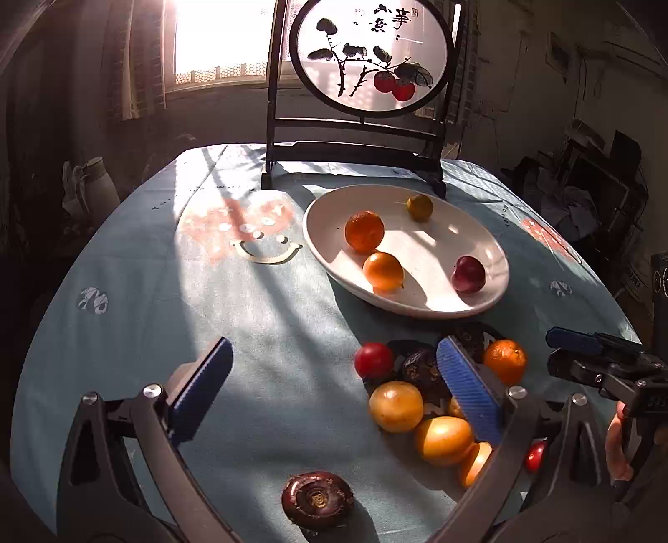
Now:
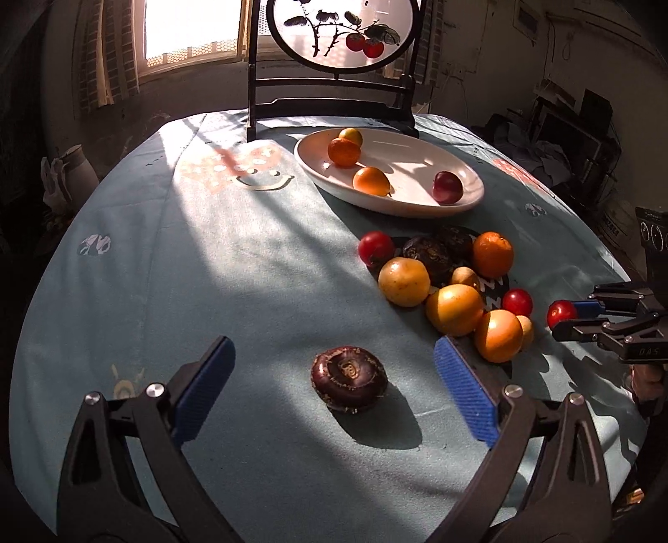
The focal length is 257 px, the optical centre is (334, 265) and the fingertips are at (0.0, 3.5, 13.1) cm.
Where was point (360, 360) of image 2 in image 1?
[330, 491]
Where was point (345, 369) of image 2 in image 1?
[313, 498]
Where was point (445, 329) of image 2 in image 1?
[428, 460]
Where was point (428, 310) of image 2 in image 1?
[416, 438]
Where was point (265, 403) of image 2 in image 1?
[239, 506]
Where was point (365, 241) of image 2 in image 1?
[364, 353]
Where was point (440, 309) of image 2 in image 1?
[427, 444]
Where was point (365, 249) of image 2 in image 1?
[361, 363]
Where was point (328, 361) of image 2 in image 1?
[298, 490]
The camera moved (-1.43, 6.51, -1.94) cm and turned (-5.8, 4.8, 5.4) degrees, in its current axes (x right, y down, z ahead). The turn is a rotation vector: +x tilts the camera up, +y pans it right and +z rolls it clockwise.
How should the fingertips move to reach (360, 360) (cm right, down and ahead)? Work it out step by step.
In image 1: (330, 491)
Lens distortion: too large to triangulate
Estimated depth ≈ 13.6 cm
Right of the camera ≈ 1.5 cm
Down from the camera ≈ 5.3 cm
Offset = (right, down, depth) − fingertips = (1.5, 5.3, 13.6) − (0.0, 3.5, 13.1) = (1.5, 1.8, 0.5) cm
Would the fingertips close on that exact spot? no
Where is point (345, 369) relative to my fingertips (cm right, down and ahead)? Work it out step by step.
In image 1: (313, 498)
Lens distortion: too large to triangulate
Estimated depth ≈ 13.1 cm
Right of the camera ≈ 0.6 cm
Down from the camera ≈ 5.6 cm
Offset = (right, down, depth) − fingertips = (0.6, 5.6, 13.1) − (0.0, 3.5, 13.1) = (0.6, 2.1, 0.0) cm
Would the fingertips close on that exact spot? no
